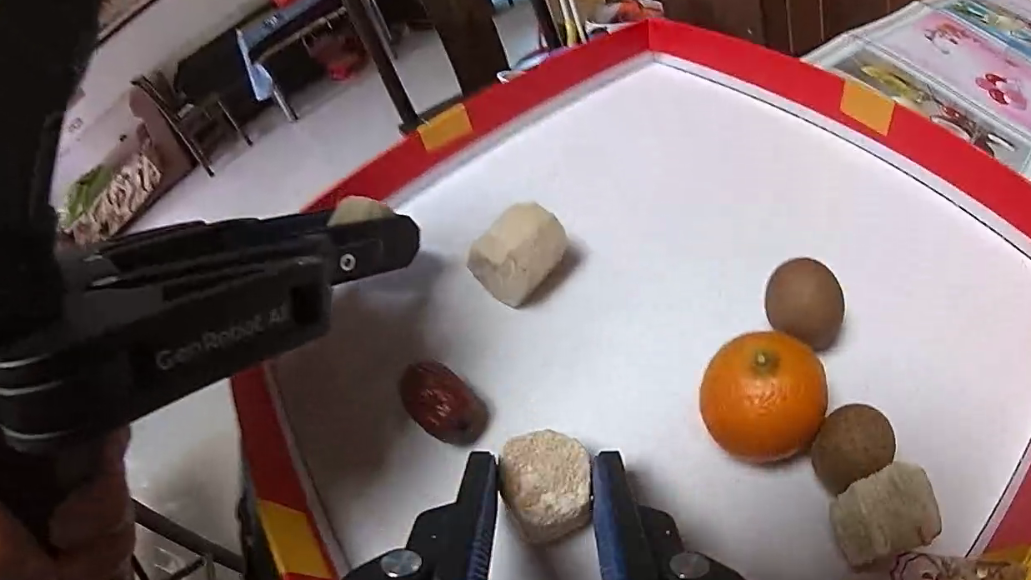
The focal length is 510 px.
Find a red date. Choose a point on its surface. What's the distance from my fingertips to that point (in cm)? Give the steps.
Where the fingertips would meet: at (544, 481), depth: about 12.9 cm
Red date: at (442, 401), depth: about 14.0 cm
Forward = object depth - fingertip depth = 14.0 - 12.9 = 1.1 cm
Right of the fingertips: about -2.8 cm
Down from the fingertips: about -2.0 cm
Total distance = sqrt(forward^2 + right^2 + down^2) = sqrt(1.1^2 + (-2.8)^2 + (-2.0)^2) = 3.6 cm
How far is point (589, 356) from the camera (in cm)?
15.3
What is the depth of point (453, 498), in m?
0.138
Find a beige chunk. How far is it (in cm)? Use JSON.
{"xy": [886, 513], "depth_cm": 8.5}
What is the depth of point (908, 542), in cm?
8.1
